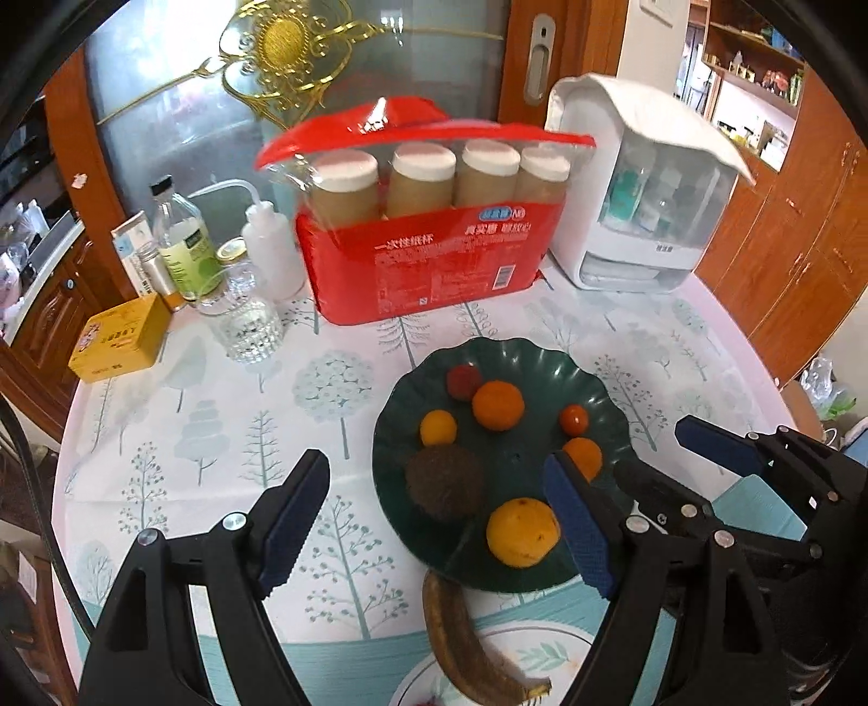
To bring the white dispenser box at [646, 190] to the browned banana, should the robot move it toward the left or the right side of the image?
Left.
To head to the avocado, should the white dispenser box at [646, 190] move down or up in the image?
Down.
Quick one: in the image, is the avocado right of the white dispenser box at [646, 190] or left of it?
Left.
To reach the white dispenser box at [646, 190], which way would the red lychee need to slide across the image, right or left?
Right.
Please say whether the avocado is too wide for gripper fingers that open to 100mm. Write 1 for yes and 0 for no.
0
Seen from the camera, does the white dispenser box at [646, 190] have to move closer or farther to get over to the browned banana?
Closer.
